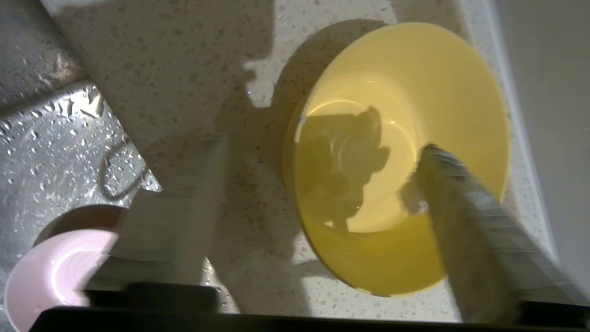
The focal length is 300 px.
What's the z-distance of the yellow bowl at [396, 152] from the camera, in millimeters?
Roughly 185 millimeters.
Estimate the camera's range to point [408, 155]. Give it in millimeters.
Roughly 187 millimeters.
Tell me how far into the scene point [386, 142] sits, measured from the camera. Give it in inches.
Roughly 7.2 inches.
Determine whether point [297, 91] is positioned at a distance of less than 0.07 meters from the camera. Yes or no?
No.
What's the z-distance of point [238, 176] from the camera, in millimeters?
Roughly 159 millimeters.
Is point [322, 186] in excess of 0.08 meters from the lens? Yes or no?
Yes.
